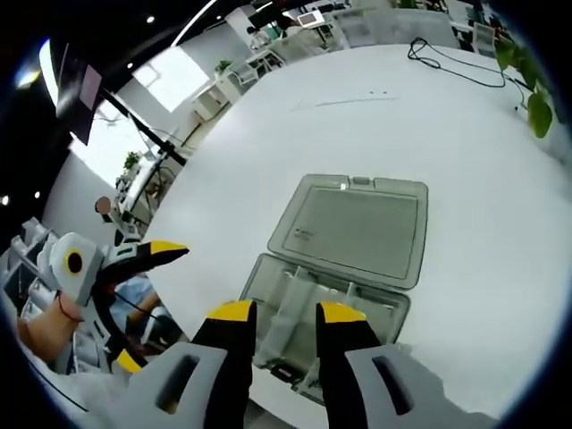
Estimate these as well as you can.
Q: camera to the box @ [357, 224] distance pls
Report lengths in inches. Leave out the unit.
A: 7.6
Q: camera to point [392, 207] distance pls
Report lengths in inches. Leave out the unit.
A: 7.1
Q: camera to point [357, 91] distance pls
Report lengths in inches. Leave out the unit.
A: 14.2
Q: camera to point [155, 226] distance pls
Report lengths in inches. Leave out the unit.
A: 21.4
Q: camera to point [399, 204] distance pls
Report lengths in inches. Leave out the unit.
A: 7.0
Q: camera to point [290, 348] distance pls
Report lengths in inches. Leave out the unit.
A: 7.0
